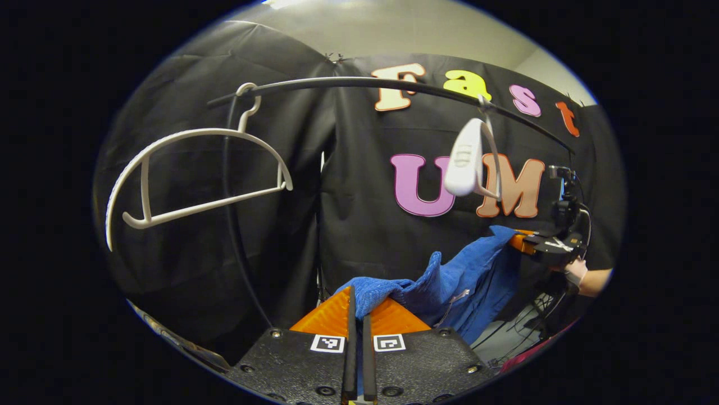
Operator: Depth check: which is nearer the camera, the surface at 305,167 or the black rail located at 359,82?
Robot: The black rail located at 359,82
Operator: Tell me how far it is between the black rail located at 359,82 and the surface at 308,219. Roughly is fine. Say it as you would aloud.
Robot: Twenty-eight inches
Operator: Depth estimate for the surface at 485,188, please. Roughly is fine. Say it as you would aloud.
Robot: Twenty-three inches
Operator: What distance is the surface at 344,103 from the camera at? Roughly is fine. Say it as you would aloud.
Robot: Thirty-one inches
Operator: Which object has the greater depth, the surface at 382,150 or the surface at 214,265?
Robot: The surface at 382,150
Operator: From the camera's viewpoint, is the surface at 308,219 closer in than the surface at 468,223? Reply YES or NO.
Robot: NO
